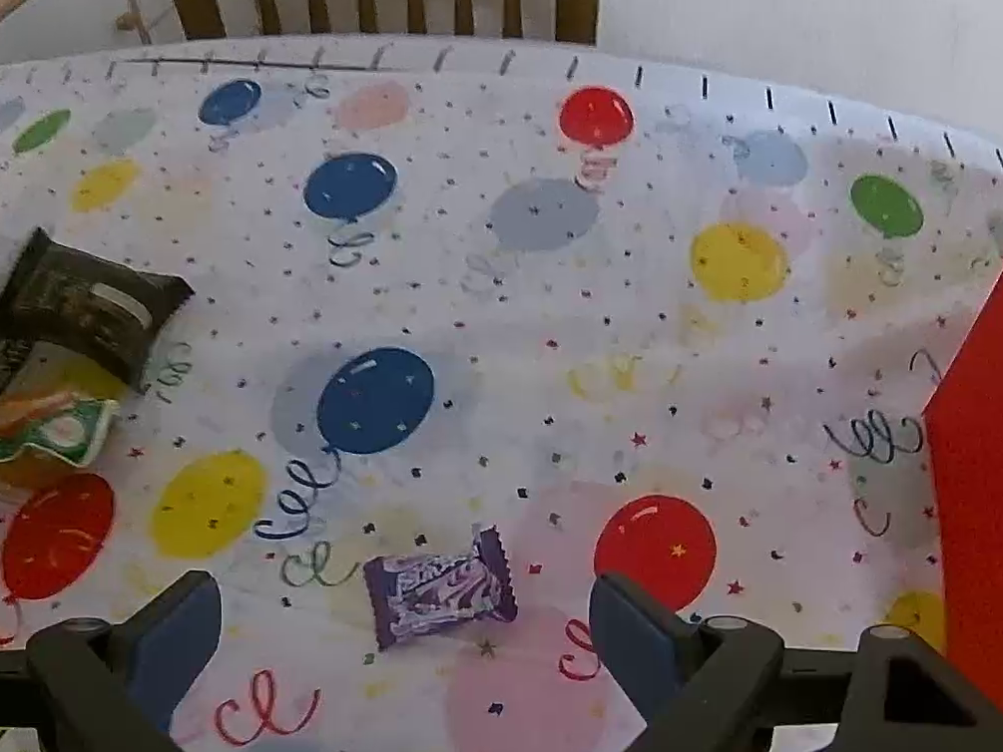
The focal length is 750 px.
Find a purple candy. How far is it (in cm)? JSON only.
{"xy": [439, 584], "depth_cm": 21.0}
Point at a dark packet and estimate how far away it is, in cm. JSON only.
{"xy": [85, 305], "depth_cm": 26.0}
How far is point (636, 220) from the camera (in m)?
0.300
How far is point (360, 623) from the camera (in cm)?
20.7
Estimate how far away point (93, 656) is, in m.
0.081
